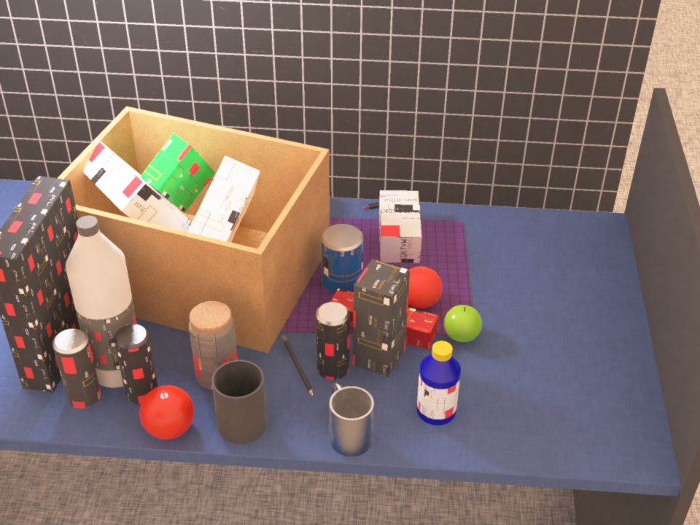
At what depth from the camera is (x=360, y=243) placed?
69.12 inches

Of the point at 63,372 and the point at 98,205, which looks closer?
the point at 63,372

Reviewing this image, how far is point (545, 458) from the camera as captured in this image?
1544 millimetres

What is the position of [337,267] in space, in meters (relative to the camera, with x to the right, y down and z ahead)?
(-0.021, 0.008, 1.765)

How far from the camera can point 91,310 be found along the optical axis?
153.1cm

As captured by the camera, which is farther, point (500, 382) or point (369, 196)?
point (369, 196)

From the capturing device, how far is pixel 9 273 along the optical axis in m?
1.469

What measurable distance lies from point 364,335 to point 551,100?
0.725 metres

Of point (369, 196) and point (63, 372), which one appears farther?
point (369, 196)

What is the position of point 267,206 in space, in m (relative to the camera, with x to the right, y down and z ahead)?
(-0.154, -0.105, 1.894)

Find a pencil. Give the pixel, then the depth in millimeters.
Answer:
[297, 364], 1676 millimeters

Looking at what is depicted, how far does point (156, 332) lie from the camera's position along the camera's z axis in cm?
174.1

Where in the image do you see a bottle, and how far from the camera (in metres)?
(438, 386), 1.530 metres

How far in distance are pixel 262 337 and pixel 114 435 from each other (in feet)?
0.942

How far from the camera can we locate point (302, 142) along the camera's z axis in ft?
7.106

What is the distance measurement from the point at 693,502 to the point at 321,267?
3.869 feet

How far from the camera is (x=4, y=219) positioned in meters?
1.971

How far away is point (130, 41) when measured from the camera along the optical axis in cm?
203.6

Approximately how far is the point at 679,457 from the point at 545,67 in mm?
840
